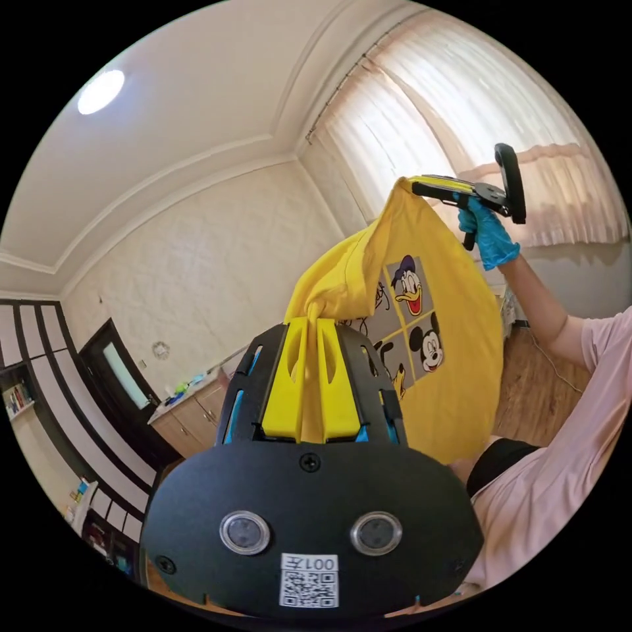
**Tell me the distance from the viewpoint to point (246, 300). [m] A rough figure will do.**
2.40 metres

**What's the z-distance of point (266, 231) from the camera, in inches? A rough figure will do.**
96 inches

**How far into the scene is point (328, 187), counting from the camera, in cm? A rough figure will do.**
248 centimetres

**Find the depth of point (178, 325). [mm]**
2053 millimetres

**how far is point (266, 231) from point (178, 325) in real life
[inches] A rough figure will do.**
71 inches

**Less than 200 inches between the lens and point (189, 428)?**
yes

